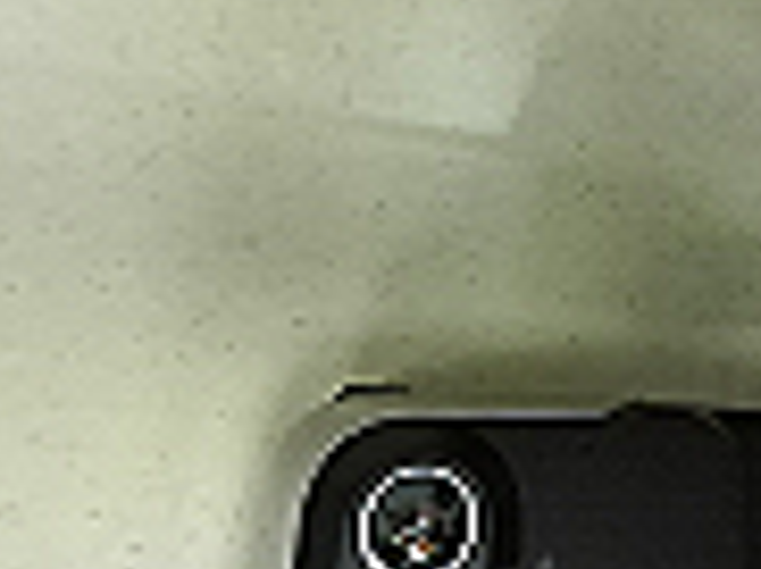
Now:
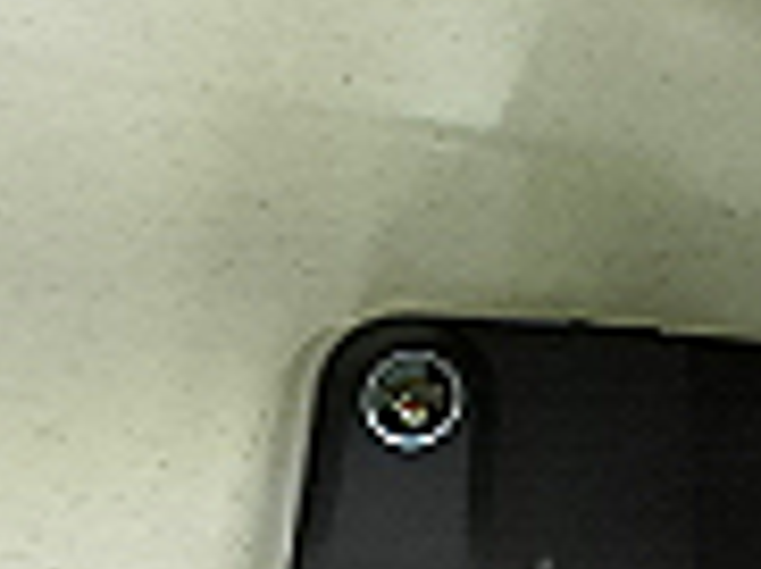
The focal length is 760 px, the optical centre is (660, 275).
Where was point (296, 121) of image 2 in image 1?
[289, 147]
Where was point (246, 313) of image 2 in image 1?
[230, 369]
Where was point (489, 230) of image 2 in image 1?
[502, 268]
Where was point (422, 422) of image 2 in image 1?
[432, 556]
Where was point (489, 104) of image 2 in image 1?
[503, 126]
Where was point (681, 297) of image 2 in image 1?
[713, 340]
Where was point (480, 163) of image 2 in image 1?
[493, 193]
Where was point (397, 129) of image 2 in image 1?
[401, 156]
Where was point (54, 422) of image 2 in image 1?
[9, 498]
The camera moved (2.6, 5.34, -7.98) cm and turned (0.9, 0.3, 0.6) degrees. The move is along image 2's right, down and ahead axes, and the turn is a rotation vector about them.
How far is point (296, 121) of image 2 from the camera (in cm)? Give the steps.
In image 1: (289, 147)
Lens distortion: small
Without the rotation = (289, 147) rotated by (-0.9, -0.3, -0.6) degrees = (284, 163)
Parallax in y = 163 - 121 = 42 px
Pixels from centre = 163 - 275 = -112 px
Depth = (focal length · move down - pixels from centre · move ahead) / parallax = (760 · 5.34 - (-112) · (-7.98)) / 42 = (4058.4 - 893.76) / 42 = 3164.64 / 42 = 75.3 cm
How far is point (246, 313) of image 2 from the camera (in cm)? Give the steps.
In image 1: (230, 369)
Lens distortion: small
Without the rotation = (230, 369) rotated by (-0.9, -0.3, -0.6) degrees = (225, 386)
Parallax in y = 386 - 313 = 73 px
Pixels from centre = 386 - 275 = 111 px
Depth = (focal length · move down - pixels from centre · move ahead) / parallax = (760 · 5.34 - 111 · (-7.98)) / 73 = (4058.4 - (-885.78)) / 73 = 4944.18 / 73 = 67.7 cm
